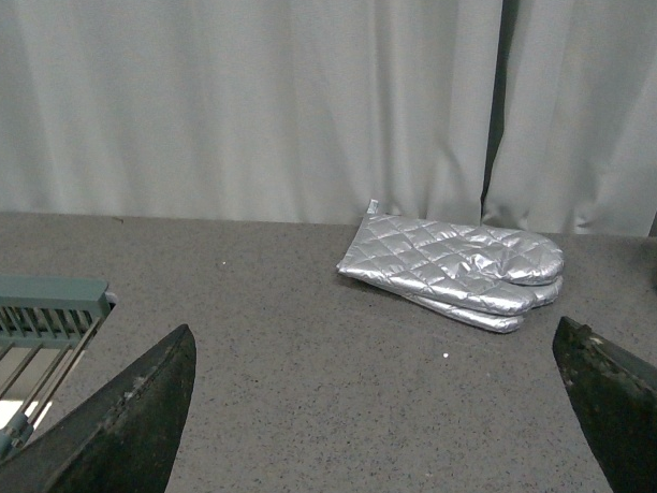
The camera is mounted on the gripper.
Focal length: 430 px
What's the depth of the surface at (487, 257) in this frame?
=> 52.1cm
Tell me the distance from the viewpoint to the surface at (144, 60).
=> 54.7cm
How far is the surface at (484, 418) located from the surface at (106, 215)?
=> 59.8cm
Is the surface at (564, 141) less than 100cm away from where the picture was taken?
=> yes
